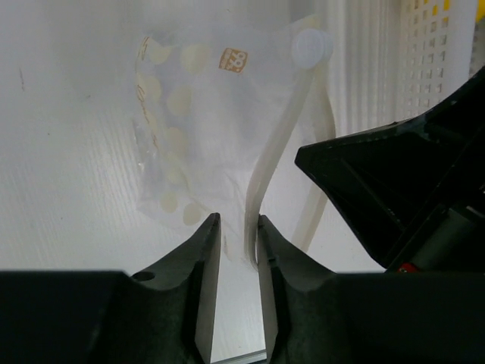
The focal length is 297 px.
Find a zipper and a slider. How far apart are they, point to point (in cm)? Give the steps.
Zipper: pixel (282, 137), depth ≈ 27.0 cm
Slider: pixel (310, 48), depth ≈ 25.5 cm
Difference in the image plane ≈ 7.8 cm
Depth difference = 27.0 - 25.5 = 1.5 cm
Straight-line distance = sqrt(difference in the image plane^2 + depth difference^2) = sqrt(7.8^2 + 1.5^2) = 7.9 cm
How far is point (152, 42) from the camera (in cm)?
23.2
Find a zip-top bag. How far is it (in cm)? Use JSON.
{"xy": [182, 129], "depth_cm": 25.0}
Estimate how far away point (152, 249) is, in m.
0.279
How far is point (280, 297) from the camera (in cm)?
6.3
